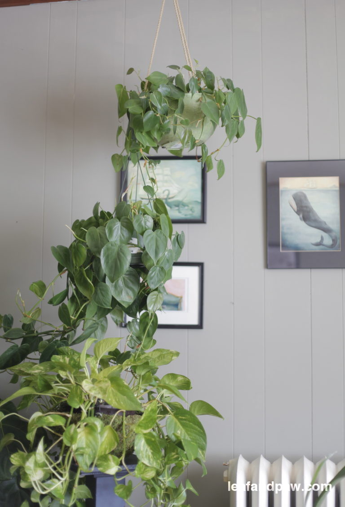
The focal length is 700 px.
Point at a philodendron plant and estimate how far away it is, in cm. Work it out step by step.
Location: (181, 115)
Endpoints: (119, 127), (258, 118)
Size in the image = sqrt((258 - 119)**2 + (127 - 118)**2) = 139 px
True size ~ 44.5 cm
Distance from the camera = focal length * true size / size in the image = 700 * 44.5 / 139 = 224.1 cm
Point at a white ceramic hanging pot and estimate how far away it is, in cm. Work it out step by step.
Location: (194, 124)
Endpoints: (171, 149), (201, 93)
Size in the image = sqrt((201 - 171)**2 + (149 - 93)**2) = 64 px
True size ~ 20.3 cm
Distance from the camera = focal length * true size / size in the image = 700 * 20.3 / 64 = 222.0 cm
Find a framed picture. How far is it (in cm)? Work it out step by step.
Location: (171, 186)
Endpoints: (122, 172), (205, 199)
Size in the image = sqrt((205 - 122)**2 + (199 - 172)**2) = 87 px
True size ~ 32.6 cm
Distance from the camera = focal length * true size / size in the image = 700 * 32.6 / 87 = 262.3 cm
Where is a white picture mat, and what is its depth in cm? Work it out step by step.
Location: (190, 298)
Endpoints: (177, 325), (193, 266)
Size in the image = sqrt((193 - 177)**2 + (325 - 266)**2) = 61 px
True size ~ 22.4 cm
Distance from the camera = focal length * true size / size in the image = 700 * 22.4 / 61 = 257.0 cm
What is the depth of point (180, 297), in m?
2.56
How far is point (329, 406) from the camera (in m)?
2.48
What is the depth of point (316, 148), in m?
2.57
